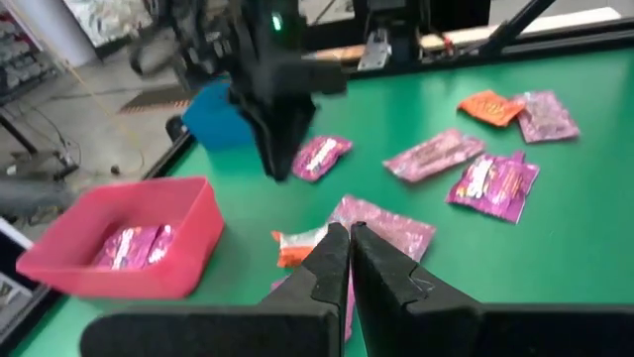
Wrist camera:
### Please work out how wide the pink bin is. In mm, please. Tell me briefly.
About 194 millimeters.

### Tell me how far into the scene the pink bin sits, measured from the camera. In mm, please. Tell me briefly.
About 401 millimeters from the camera.

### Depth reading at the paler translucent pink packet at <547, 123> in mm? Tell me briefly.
About 380 millimeters from the camera.

